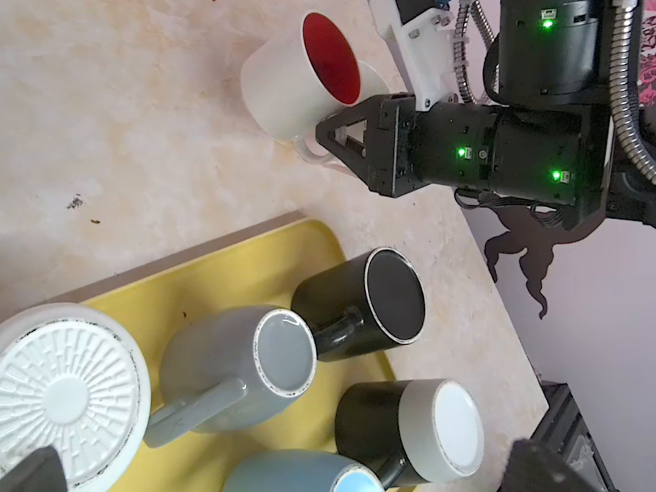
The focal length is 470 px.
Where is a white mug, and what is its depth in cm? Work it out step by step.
Location: (299, 78)
Edges: (263, 128), (356, 58)
Apparent size = √((356 − 263)² + (128 − 58)²) = 116 px
Real size ≈ 10.0 cm
Distance from the camera = focal length × real size / apparent size = 470 × 10.0 / 116 = 40.5 cm
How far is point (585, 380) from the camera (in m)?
0.729
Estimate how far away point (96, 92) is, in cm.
40.5
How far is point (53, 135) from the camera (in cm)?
36.8
